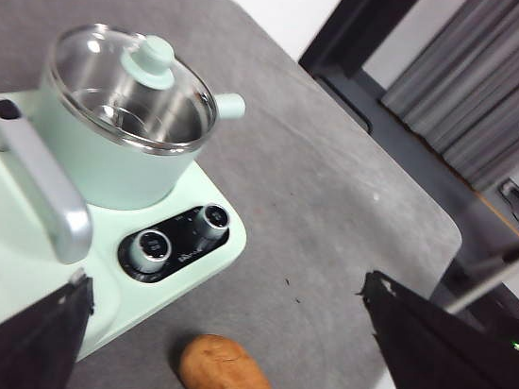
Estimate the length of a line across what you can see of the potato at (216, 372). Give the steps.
Real size: about 7.5 cm
Opposite edges: (178, 372), (262, 372)
Apparent size = 262 - 178 = 84 px
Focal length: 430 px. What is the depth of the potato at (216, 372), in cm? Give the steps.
Depth = focal length * real size / apparent size = 430 * 7.5 / 84 = 38.4 cm
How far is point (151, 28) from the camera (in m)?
0.77
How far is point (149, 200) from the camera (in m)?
0.41
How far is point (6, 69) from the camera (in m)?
0.52
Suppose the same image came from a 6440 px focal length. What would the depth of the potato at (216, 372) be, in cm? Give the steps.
Depth = focal length * real size / apparent size = 6440 * 7.5 / 84 = 575.0 cm
